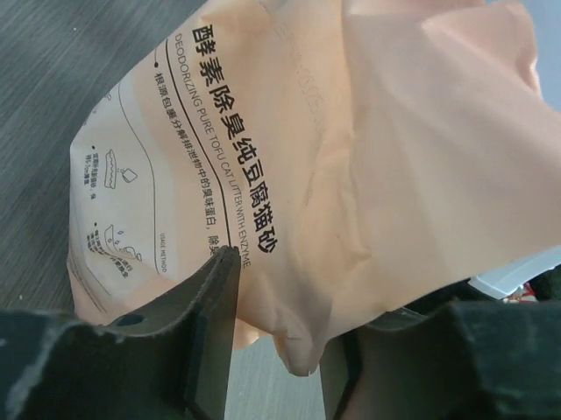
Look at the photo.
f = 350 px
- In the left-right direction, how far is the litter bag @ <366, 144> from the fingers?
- 0.026 meters right
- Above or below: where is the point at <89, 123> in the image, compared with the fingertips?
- above
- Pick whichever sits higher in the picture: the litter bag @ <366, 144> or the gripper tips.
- the litter bag @ <366, 144>
